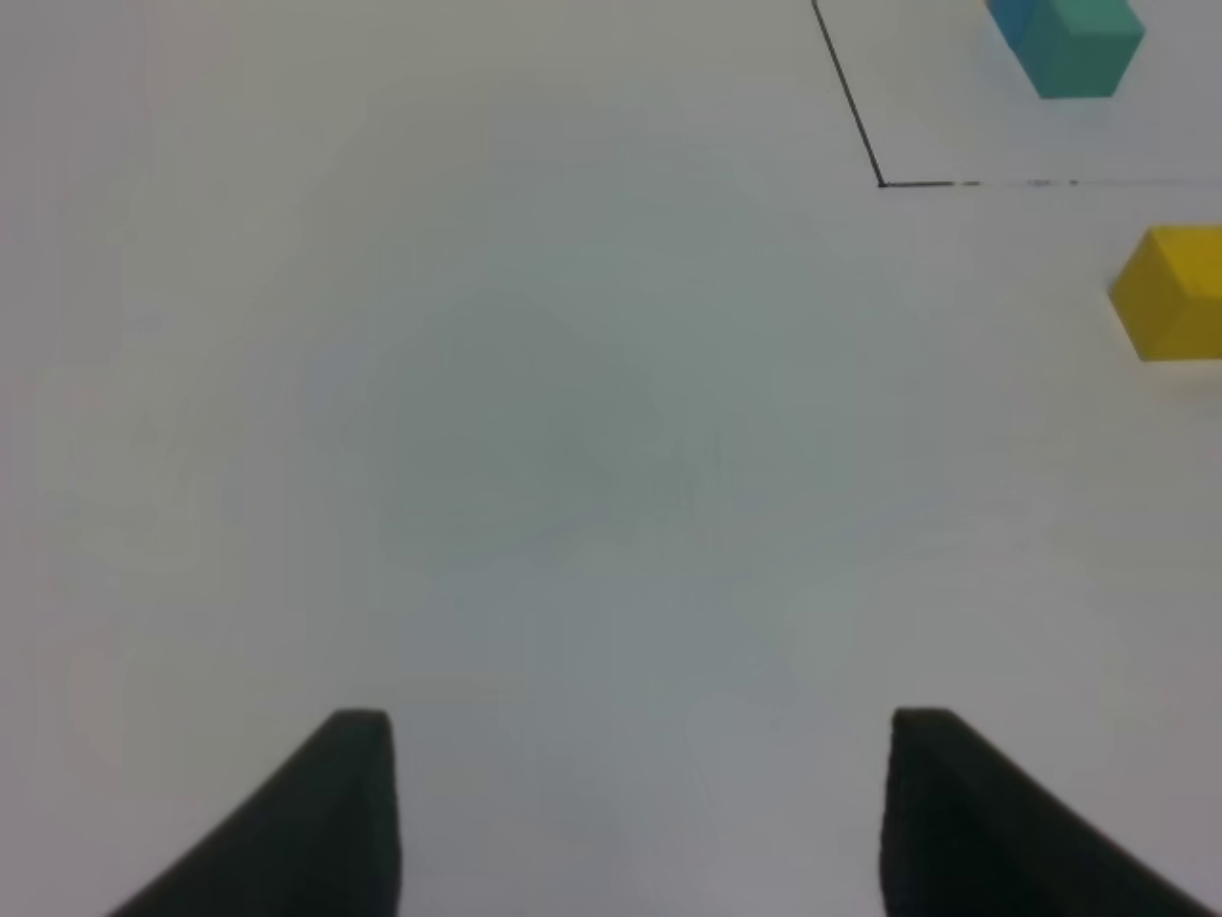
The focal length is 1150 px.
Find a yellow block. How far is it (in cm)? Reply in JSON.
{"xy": [1169, 287], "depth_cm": 47.1}
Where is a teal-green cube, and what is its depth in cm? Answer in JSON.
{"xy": [1075, 52], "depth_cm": 57.2}
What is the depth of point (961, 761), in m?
0.106
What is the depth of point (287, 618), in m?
0.383
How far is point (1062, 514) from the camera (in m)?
0.431
